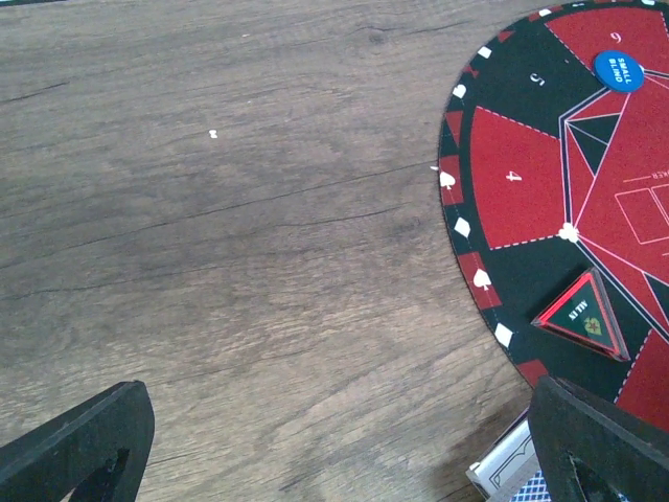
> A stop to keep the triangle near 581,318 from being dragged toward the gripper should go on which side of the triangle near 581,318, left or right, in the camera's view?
left
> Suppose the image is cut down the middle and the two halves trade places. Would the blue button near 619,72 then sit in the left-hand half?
yes
